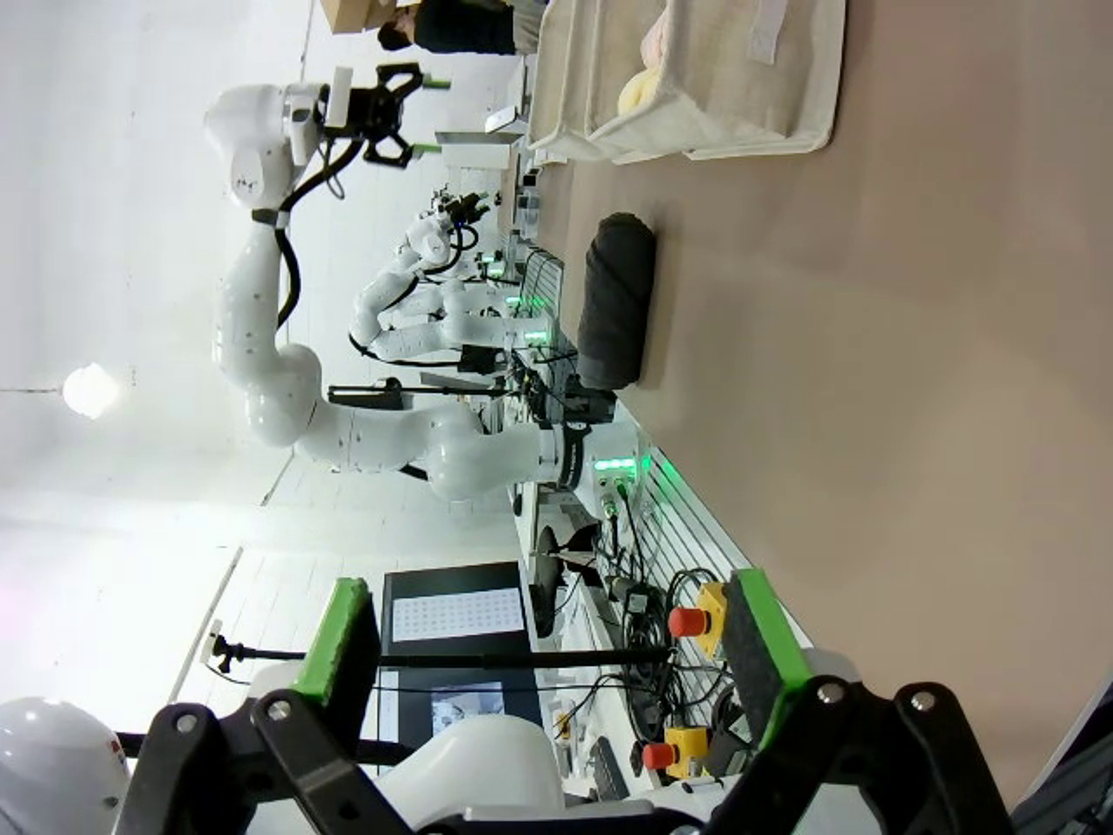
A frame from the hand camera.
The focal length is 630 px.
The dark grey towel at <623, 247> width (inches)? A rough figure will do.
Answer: Around 3 in
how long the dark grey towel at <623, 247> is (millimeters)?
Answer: Around 210 mm
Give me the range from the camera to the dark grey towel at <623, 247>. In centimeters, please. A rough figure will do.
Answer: Around 70 cm
